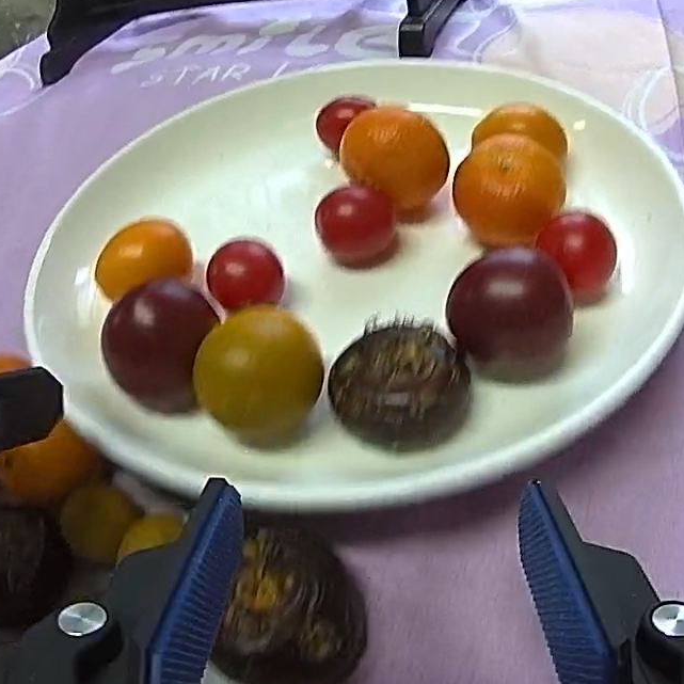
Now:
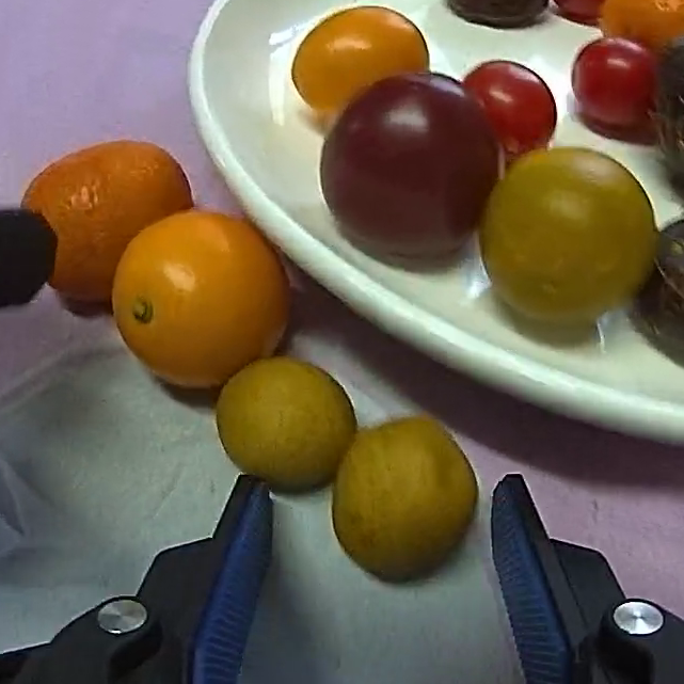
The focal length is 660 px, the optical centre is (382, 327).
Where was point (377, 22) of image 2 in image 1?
[148, 232]
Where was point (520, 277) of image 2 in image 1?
[222, 412]
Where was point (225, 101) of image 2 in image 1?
[52, 317]
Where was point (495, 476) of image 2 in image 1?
hidden
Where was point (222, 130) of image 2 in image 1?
[41, 344]
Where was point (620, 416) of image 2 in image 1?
[256, 498]
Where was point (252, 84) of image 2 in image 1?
[78, 294]
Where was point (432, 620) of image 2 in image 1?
hidden
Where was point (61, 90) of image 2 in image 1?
out of view
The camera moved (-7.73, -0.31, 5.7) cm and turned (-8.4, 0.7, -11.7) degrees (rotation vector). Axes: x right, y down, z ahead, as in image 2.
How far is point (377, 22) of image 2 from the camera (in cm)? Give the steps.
Same point in image 1: (148, 232)
Lens distortion: too large to triangulate
Depth by eye ~ 16.6 cm
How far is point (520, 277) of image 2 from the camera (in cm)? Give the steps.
Same point in image 1: (222, 412)
Lens distortion: small
Corrected for the turn = (222, 412) rotated by (8.4, -0.7, 11.7) degrees = (210, 281)
Shift in x = 210 - 520 = -310 px
Pixels from centre = 210 - 382 = -172 px
Depth = (focal length * move right - pixels from centre * move ahead) / shift = (660 * (-7.73) - (-172) * 5.7) / (-310) = (-5101.8 - (-980.4)) / (-310) = -4121.4 / (-310) = 13.3 cm
